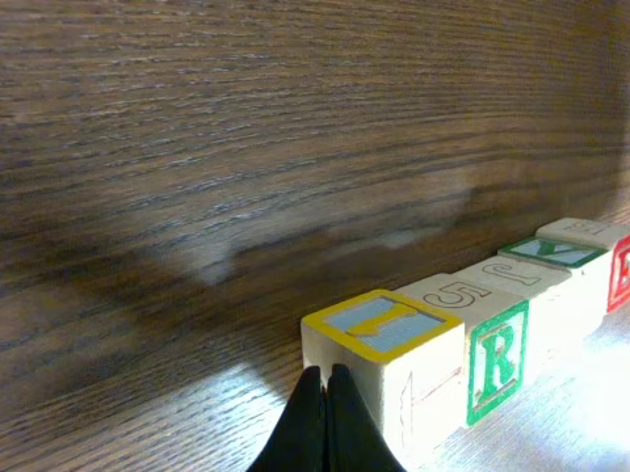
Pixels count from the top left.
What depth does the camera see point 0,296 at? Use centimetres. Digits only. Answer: 7.2
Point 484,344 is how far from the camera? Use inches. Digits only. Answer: 4.2
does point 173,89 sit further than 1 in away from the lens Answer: yes
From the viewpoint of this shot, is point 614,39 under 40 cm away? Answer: yes
